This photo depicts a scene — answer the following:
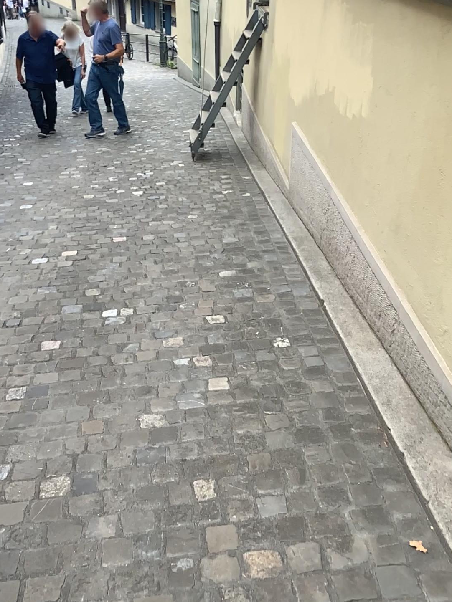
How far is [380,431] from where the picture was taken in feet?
7.41

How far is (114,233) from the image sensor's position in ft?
15.0

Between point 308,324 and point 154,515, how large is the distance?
1395mm

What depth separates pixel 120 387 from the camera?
2.64m

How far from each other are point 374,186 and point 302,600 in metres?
1.81

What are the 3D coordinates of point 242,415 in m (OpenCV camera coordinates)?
(0.06, 0.41, 2.43)

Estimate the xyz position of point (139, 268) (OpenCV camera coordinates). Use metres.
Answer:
(-0.51, -0.19, 3.92)

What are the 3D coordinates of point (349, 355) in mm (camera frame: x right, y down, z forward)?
(510, 228, 2771)

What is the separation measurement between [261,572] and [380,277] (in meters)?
1.44

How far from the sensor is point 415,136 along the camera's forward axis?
2359 millimetres

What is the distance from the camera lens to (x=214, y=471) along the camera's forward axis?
2.13 m

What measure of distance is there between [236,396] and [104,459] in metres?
0.57

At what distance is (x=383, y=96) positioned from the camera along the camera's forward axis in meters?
2.71

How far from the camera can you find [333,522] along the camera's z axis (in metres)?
1.90

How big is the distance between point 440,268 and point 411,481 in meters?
0.68

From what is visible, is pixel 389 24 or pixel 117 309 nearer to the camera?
pixel 389 24

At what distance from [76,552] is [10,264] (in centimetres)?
257

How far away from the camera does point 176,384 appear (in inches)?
104

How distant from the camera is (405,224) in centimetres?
249
